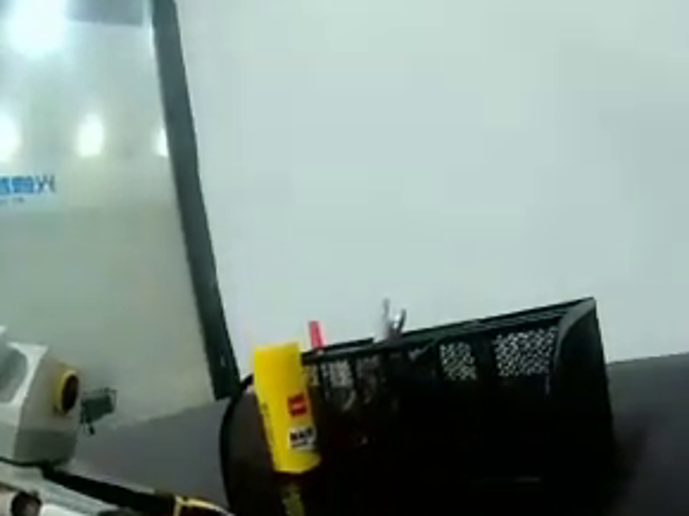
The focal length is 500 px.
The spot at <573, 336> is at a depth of 228 mm.
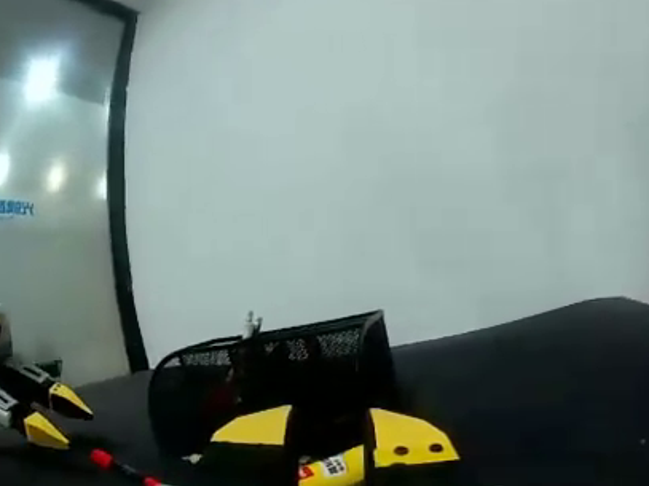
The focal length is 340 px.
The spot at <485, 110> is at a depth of 547 mm.
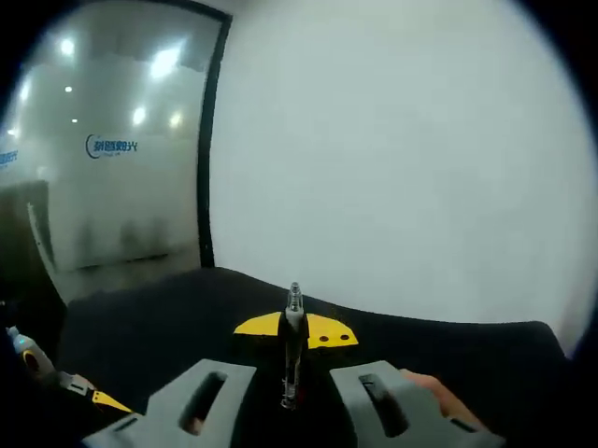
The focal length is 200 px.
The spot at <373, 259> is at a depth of 423 mm.
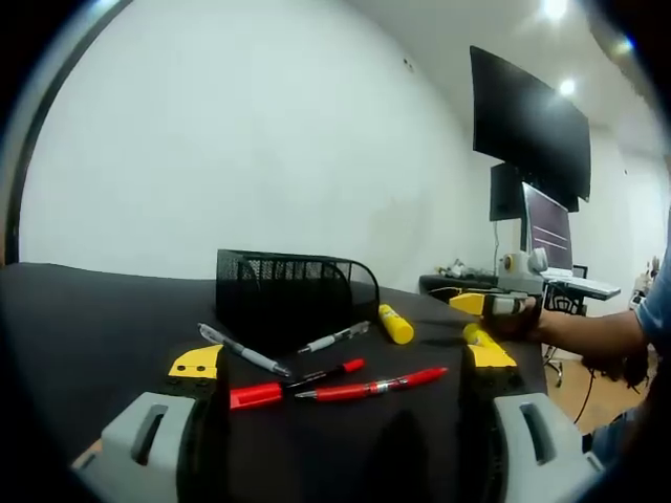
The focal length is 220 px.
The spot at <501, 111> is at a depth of 406 mm.
